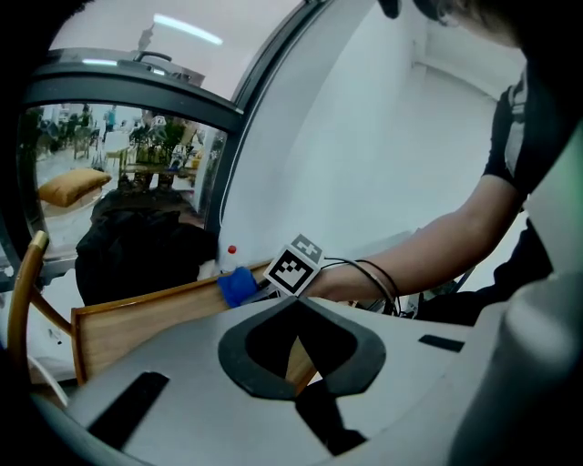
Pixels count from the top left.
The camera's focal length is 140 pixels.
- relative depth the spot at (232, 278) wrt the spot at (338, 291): 3.5 inches
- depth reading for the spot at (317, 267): 7.5 inches
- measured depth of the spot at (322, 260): 8.2 inches
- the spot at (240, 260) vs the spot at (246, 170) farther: the spot at (240, 260)
